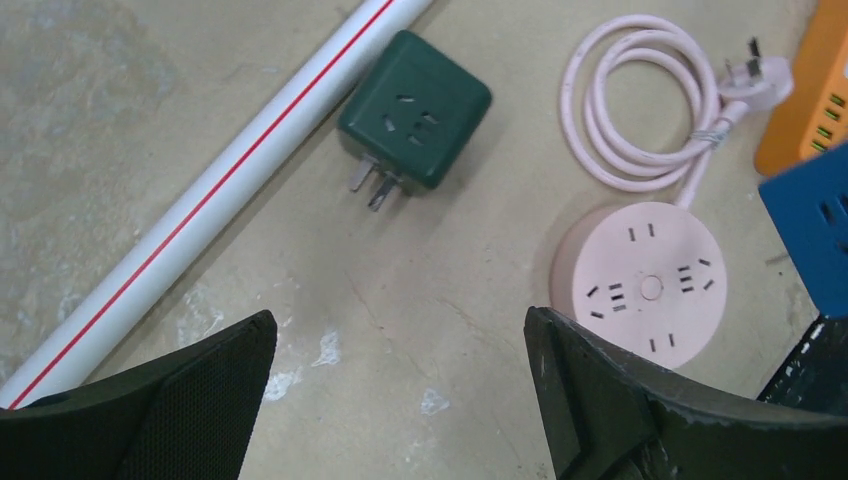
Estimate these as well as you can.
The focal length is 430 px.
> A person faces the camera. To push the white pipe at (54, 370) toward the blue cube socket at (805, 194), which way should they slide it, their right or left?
left
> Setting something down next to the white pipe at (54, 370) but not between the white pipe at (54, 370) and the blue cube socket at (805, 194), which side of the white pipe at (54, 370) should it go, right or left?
left
